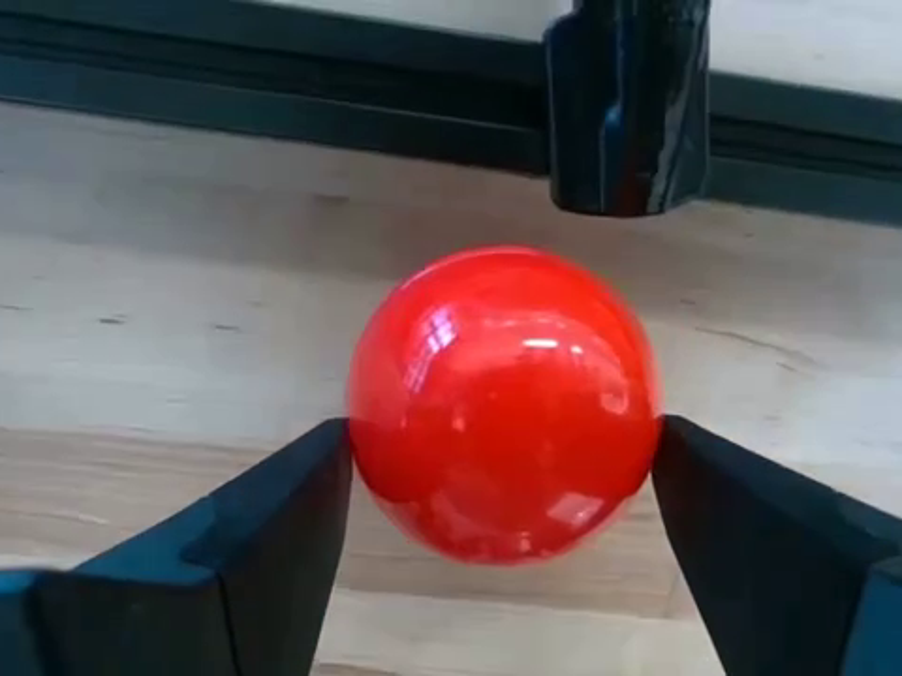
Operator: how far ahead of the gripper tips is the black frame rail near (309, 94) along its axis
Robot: 0.7 cm.
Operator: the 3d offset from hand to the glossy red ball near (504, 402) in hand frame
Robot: Left: 0.2 cm; up: 1.5 cm; back: 1.3 cm.
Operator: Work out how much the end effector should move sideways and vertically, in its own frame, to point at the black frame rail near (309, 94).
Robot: Left: 3.2 cm; up: 5.9 cm.
